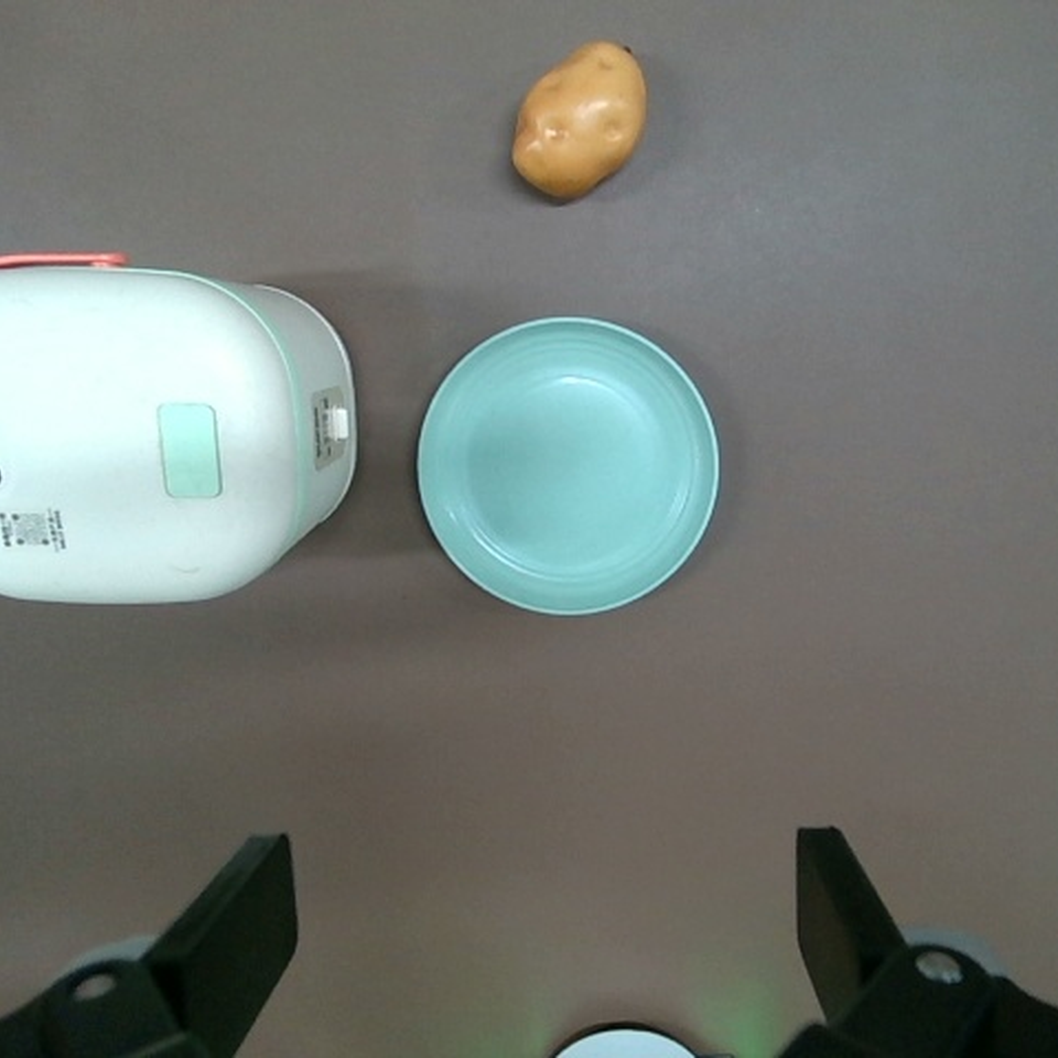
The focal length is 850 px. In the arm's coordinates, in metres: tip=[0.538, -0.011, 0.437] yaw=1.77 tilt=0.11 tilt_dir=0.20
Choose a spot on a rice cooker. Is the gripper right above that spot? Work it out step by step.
Rice cooker: at (115, 435)
Going straight down, the gripper lands at: (594, 455)
Gap right in the image ≈ -0.217 m
Gap up in the image ≈ 0.043 m
Image right, in the arm's axes = (cos(yaw), sin(yaw)) = (cos(1.77), sin(1.77)) = (-0.198, 0.980)
Image up, in the arm's axes = (-sin(yaw), cos(yaw)) = (-0.980, -0.198)
Move = gap right × image right + gap up × image up = -0.217 × (-0.198, 0.980) + 0.043 × (-0.980, -0.198) = (0.001, -0.221) m
Goal = tip + move = (0.538, -0.011) + (0.001, -0.221) = (0.539, -0.232) m
Distance to move = √(0.001² + (-0.221)²) = 0.221 m
Lined up (within 0.02 m)? 0.221 ≥ 0.02, so no
